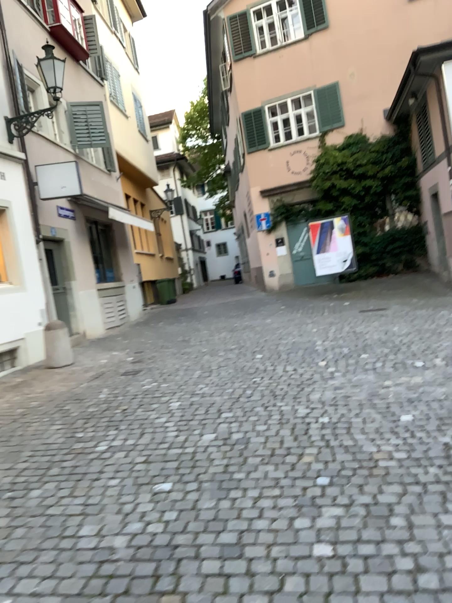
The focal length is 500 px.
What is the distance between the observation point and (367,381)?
15.4 ft

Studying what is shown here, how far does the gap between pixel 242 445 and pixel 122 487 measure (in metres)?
0.87

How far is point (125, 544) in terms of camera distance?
242 centimetres

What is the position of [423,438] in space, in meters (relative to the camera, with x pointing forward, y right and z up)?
(3.31, 1.31, -0.94)

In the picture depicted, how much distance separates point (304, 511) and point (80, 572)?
1.10 metres

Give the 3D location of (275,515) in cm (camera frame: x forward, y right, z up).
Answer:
(252, 25, -111)

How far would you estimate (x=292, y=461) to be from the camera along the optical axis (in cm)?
313

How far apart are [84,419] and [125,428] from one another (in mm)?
528

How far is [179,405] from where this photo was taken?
4.51 metres

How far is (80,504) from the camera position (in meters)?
2.86

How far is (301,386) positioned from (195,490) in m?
2.04

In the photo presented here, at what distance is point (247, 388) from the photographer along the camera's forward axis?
4.79 metres

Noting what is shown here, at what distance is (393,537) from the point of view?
2252 mm

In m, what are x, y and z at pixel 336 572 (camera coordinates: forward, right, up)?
(2.06, 0.46, -1.14)

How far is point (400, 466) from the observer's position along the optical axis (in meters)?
2.93

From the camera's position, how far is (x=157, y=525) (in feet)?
8.38
